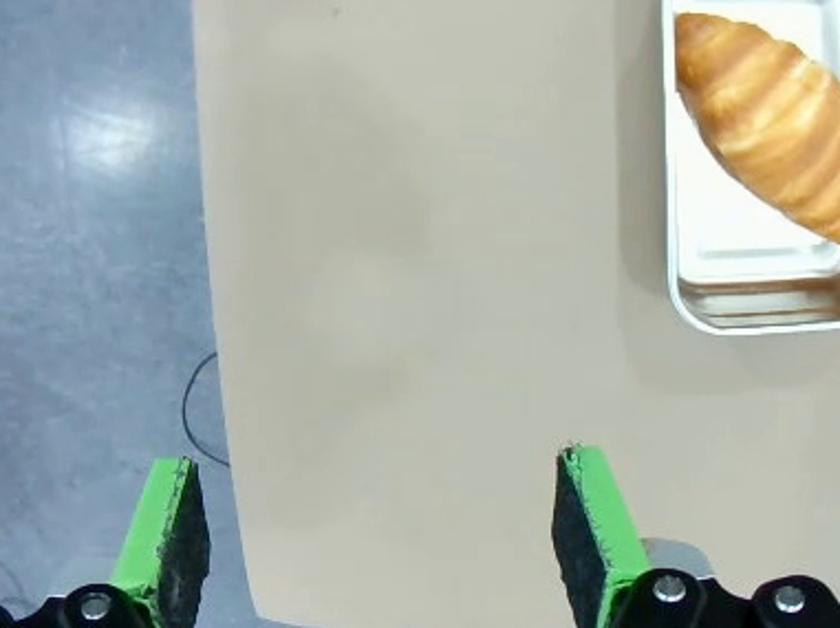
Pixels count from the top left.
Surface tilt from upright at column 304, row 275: 90 degrees
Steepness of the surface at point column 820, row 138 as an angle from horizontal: 17 degrees
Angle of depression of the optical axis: 72 degrees
